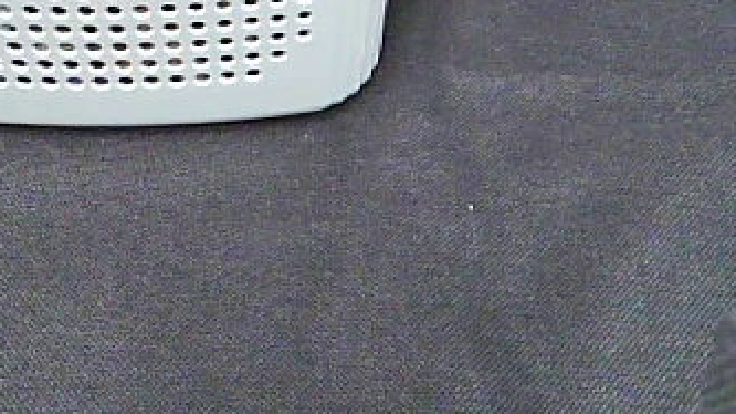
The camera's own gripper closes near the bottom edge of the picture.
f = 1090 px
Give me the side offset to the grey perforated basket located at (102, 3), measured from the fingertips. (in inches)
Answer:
Left: 2.3 in
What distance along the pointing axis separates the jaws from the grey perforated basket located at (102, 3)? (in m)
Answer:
0.295 m
